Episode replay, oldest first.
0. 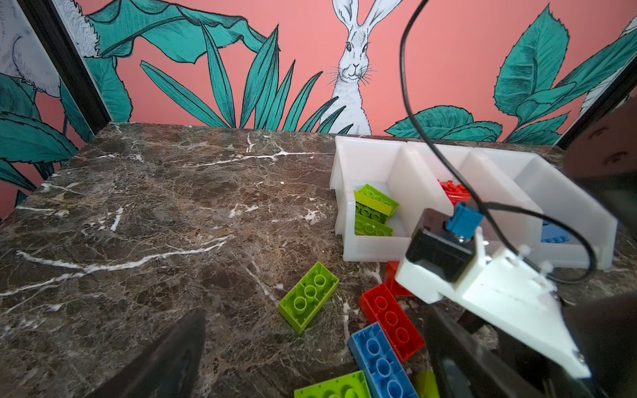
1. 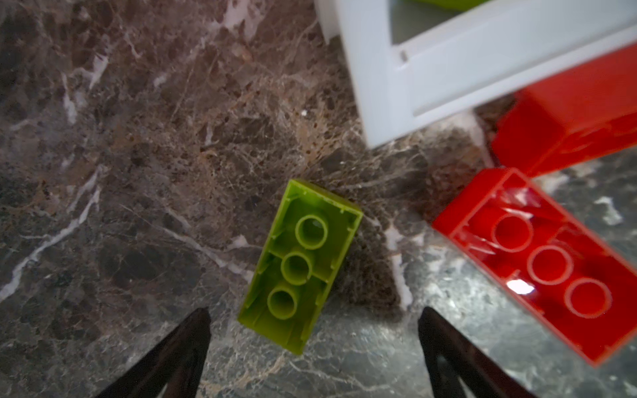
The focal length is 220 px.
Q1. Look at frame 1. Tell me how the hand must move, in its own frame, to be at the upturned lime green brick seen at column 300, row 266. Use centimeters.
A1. Left 0.4 cm, up 1.5 cm, forward 1.4 cm

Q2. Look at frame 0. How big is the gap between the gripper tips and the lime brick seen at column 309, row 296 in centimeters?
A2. 16.4 cm

